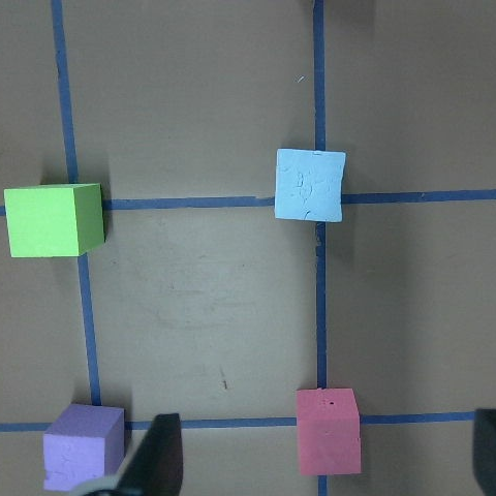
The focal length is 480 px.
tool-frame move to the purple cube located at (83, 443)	210 millimeters to the left, 162 millimeters down and 281 millimeters forward
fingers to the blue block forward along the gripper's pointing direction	262 millimeters
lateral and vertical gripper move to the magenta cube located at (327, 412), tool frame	24 millimeters to the right and 136 millimeters down
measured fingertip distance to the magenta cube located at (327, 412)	326 millimeters
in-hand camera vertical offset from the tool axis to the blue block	90 millimeters up
